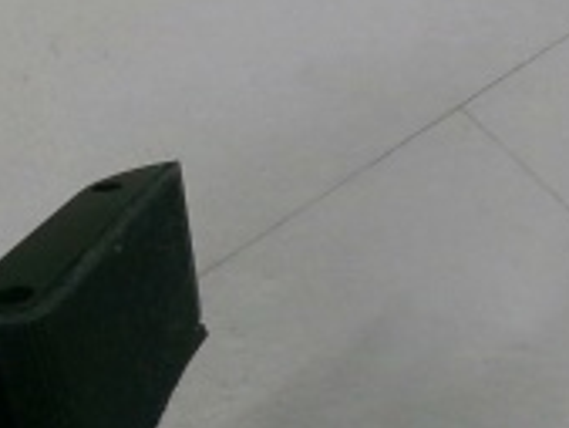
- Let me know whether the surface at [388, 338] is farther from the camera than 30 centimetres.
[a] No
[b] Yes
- [a] No
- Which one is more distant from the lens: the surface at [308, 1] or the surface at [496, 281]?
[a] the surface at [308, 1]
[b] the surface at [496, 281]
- [a] the surface at [308, 1]
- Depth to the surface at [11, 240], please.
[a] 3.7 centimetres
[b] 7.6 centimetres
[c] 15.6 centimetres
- [c] 15.6 centimetres
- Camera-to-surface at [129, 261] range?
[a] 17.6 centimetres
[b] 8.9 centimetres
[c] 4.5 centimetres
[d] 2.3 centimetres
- [b] 8.9 centimetres
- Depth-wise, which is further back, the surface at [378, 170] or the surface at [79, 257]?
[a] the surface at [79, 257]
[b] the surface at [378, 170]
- [b] the surface at [378, 170]
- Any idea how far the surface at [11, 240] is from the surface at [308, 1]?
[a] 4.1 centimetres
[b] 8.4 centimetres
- [b] 8.4 centimetres
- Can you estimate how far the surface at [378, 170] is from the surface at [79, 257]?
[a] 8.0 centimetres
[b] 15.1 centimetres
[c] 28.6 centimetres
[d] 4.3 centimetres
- [a] 8.0 centimetres
